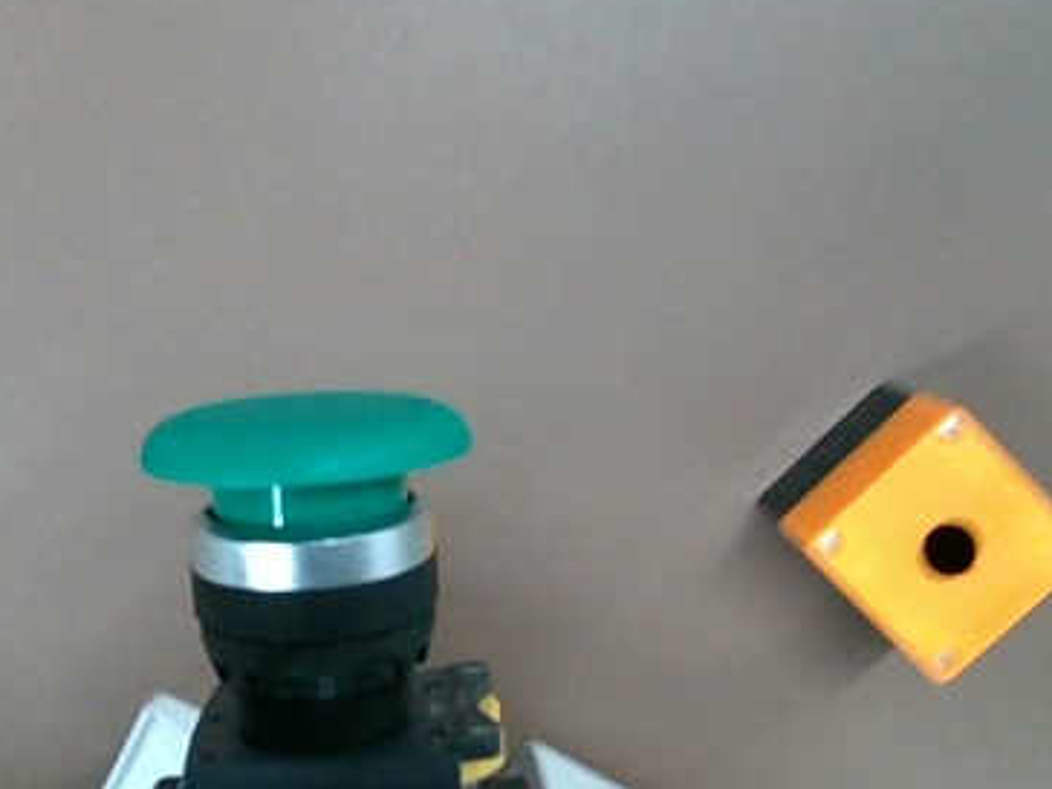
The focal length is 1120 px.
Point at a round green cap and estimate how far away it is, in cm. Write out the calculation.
Position in the image: (302, 466)
Endpoints: (143, 466), (432, 466)
Apparent size = 432 - 143 = 289 px
Actual size ≈ 3.4 cm
Distance = focal length × actual size / apparent size = 1120 × 3.4 / 289 = 13.2 cm
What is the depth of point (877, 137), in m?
0.432
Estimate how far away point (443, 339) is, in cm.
45.0
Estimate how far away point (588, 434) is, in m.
0.457
